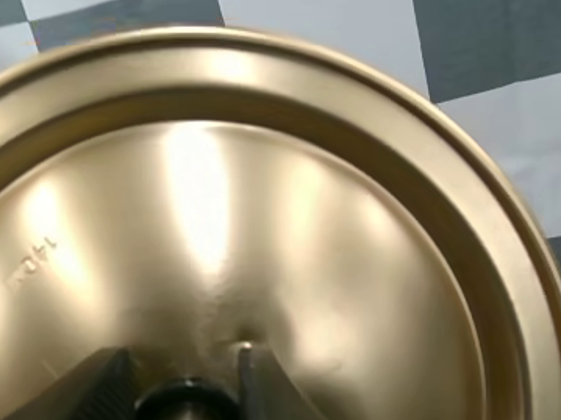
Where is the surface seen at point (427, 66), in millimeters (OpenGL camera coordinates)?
(127, 125, -536)

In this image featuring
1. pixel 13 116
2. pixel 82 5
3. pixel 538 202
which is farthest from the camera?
pixel 538 202

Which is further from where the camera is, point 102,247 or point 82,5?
point 82,5

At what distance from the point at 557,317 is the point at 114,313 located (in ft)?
0.349

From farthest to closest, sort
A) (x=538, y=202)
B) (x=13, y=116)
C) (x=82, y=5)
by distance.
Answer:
(x=538, y=202)
(x=82, y=5)
(x=13, y=116)

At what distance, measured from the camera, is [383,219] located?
0.155 meters

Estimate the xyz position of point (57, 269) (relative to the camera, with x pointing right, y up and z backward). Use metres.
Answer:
(-0.055, -0.014, -0.146)

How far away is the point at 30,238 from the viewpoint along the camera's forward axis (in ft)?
0.481

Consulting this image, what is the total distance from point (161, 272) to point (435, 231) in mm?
69

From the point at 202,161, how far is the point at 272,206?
0.068ft

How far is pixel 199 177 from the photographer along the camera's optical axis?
15.1 centimetres

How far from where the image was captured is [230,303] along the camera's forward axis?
148mm

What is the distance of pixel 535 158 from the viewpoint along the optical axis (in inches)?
22.40

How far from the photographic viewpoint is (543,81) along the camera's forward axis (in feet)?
1.780

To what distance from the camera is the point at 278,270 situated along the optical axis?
0.151m

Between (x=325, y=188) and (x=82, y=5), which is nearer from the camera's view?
(x=325, y=188)

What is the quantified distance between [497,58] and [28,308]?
488 mm

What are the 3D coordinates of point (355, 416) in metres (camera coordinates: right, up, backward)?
(0.018, -0.050, -0.148)

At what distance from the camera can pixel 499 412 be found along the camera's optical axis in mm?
152

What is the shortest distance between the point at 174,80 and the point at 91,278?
0.052 meters

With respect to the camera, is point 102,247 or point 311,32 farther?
point 311,32

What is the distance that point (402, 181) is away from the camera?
153 millimetres

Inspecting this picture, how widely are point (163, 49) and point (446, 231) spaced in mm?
83
